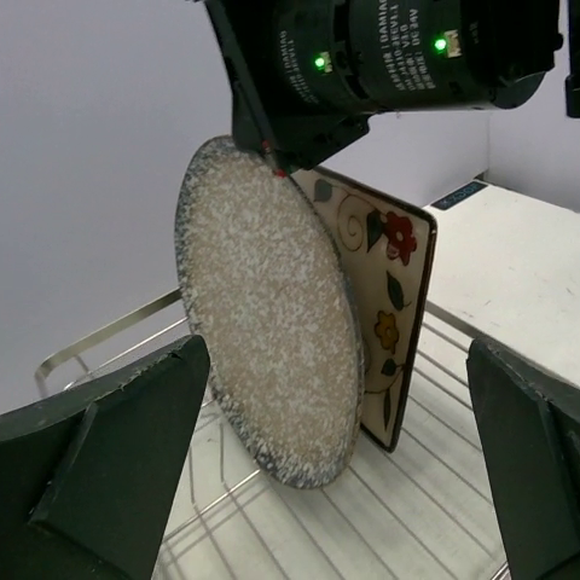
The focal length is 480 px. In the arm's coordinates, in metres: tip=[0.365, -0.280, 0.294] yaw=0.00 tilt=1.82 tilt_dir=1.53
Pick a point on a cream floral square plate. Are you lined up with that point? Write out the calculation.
Cream floral square plate: at (383, 235)
Where the gripper would land, going straight down: below the picture
Gap right in the picture ≈ 0.016 m
Gap up in the picture ≈ 0.211 m
Picture right, in the arm's axes = (cos(yaw), sin(yaw)) = (cos(0.00), sin(0.00)) = (1.000, 0.000)
Picture up, in the arm's axes = (-sin(yaw), cos(yaw)) = (0.000, 1.000)
Move = gap right · picture right + gap up · picture up = 0.016 · (1.000, 0.000) + 0.211 · (0.000, 1.000) = (0.016, 0.211) m
Goal = tip + move = (0.365, -0.280) + (0.016, 0.211) = (0.381, -0.069) m
Length of the move = √(0.016² + 0.211²) = 0.212 m
Lined up (within 0.02 m)? 0.212 ≥ 0.02, so no
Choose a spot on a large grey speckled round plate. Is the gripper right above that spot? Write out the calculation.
Large grey speckled round plate: at (262, 283)
Where the gripper would land, going straight down: below the picture
Gap right in the picture ≈ -0.080 m
Gap up in the picture ≈ 0.188 m
Picture right, in the arm's axes = (cos(yaw), sin(yaw)) = (cos(0.00), sin(0.00)) = (1.000, 0.000)
Picture up, in the arm's axes = (-sin(yaw), cos(yaw)) = (0.000, 1.000)
Move = gap right · picture right + gap up · picture up = -0.080 · (1.000, 0.000) + 0.188 · (0.000, 1.000) = (-0.080, 0.188) m
Goal = tip + move = (0.365, -0.280) + (-0.080, 0.188) = (0.285, -0.092) m
Length of the move = √((-0.080)² + 0.188²) = 0.204 m
Lined up (within 0.02 m)? 0.204 ≥ 0.02, so no
